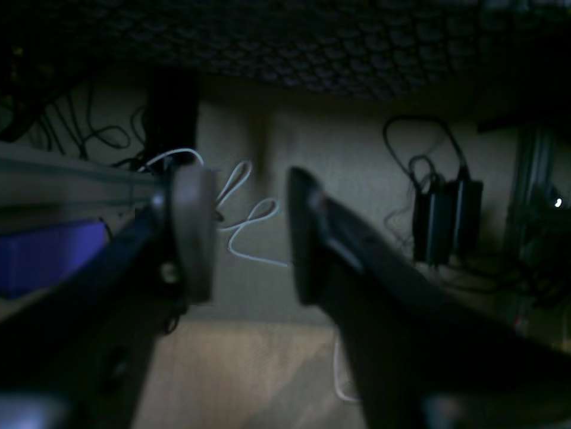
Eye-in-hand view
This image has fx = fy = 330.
How far is the black adapter seen at (443,217) from me, looking through this camera?
1) 58.8 cm
2) 97.4 cm
3) 35.5 cm
2

How far is pixel (324,321) from me, looking through this camera?
1) 54.8 cm
2) 98.9 cm
2

How far is pixel (146,156) from me, looking through this camera?
1) 83.4 cm
2) 158.6 cm
1

